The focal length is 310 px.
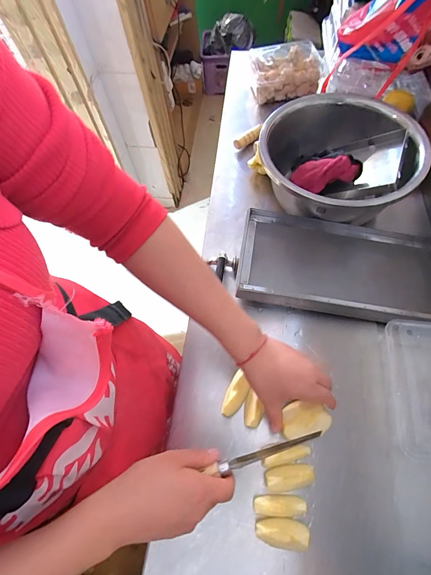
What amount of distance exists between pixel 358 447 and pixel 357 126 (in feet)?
1.836

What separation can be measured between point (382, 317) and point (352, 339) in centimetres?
5.6

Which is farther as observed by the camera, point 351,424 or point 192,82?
point 192,82

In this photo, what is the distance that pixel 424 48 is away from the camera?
1.774 feet

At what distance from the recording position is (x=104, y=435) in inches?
13.28

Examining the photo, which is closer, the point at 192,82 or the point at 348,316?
the point at 348,316

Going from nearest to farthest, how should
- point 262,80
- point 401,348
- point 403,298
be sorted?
point 401,348 < point 403,298 < point 262,80

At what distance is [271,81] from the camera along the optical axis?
723 mm

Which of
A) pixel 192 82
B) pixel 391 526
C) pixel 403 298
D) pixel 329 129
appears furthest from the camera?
pixel 192 82

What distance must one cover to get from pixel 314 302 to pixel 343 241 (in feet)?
0.464

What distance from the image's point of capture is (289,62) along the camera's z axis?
2.387ft

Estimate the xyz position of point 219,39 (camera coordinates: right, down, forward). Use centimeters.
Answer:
(3.2, -152.1, 189.1)

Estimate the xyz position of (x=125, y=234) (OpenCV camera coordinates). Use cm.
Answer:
(-9.2, -5.5, 32.3)

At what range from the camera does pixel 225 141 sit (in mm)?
694

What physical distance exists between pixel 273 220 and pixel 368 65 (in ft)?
1.396

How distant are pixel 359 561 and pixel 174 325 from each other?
1.059 metres

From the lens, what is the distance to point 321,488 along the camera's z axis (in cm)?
38.9

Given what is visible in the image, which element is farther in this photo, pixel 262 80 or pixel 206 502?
pixel 262 80

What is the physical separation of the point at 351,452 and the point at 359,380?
0.323ft

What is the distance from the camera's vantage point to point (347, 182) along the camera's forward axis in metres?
0.532

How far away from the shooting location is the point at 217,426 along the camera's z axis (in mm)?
439

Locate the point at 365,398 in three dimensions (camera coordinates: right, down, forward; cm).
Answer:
(21.8, 16.1, 43.7)

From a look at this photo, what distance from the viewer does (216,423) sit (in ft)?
1.444
